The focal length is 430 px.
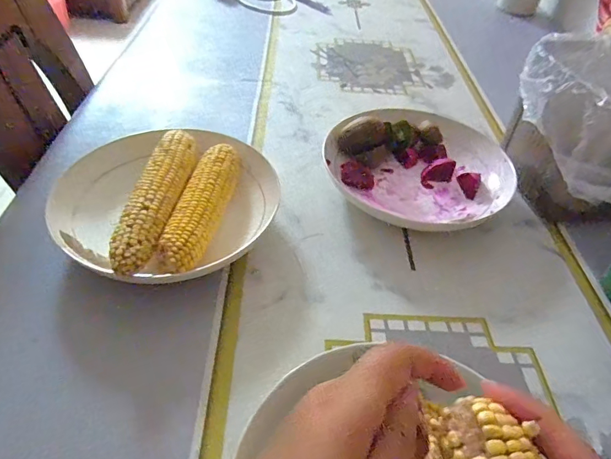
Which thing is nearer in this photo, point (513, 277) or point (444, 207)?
point (513, 277)

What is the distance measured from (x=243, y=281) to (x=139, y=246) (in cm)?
9.6

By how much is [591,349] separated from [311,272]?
0.248 m

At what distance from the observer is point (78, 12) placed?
238.3cm

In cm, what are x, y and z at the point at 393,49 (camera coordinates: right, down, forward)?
(15.7, -32.3, 76.9)

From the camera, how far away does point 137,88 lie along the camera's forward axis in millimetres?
631

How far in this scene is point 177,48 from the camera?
0.744m

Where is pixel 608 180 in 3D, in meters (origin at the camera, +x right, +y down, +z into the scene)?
(0.268, -0.044, 0.379)

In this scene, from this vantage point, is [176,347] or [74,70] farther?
[74,70]

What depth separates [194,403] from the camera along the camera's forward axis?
310 millimetres

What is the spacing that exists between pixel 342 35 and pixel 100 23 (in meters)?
2.218

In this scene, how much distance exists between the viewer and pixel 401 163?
0.512 m

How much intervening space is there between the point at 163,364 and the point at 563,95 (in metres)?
0.418

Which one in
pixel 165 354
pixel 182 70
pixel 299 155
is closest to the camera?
pixel 165 354

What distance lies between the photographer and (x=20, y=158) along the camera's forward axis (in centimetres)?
49.9

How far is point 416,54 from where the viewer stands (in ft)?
2.490

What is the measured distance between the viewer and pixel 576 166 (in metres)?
0.395

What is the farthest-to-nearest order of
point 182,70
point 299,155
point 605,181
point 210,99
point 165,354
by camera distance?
point 182,70, point 210,99, point 299,155, point 605,181, point 165,354

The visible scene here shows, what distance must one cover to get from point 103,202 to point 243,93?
0.286 meters

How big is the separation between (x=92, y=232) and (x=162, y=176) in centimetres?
8.4

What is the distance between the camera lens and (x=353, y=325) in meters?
0.366

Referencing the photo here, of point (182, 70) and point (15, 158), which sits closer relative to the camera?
point (15, 158)

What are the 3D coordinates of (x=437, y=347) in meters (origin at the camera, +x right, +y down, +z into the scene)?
(0.108, 0.096, 0.349)
